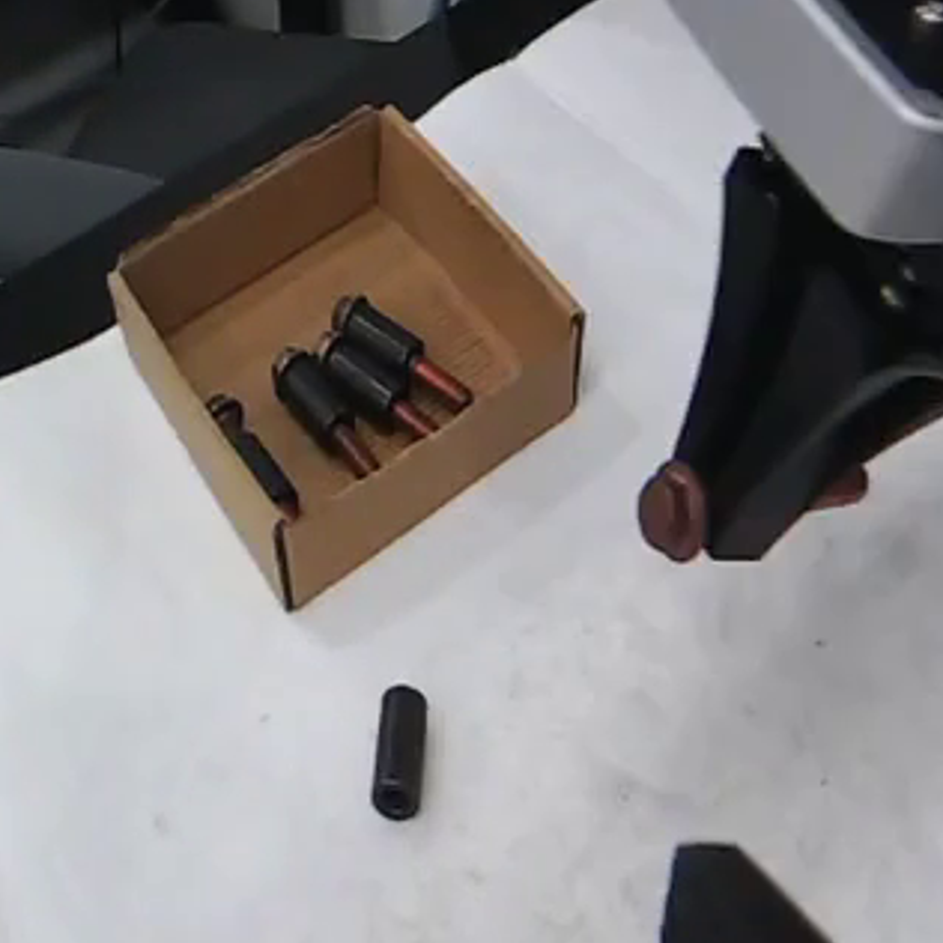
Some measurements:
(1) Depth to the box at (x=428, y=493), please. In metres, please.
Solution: Roughly 0.533 meters.
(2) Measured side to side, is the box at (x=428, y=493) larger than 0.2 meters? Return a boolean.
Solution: False
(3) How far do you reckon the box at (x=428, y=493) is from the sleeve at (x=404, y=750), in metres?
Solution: Roughly 0.107 meters.
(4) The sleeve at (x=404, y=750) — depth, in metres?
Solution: Roughly 0.464 meters.
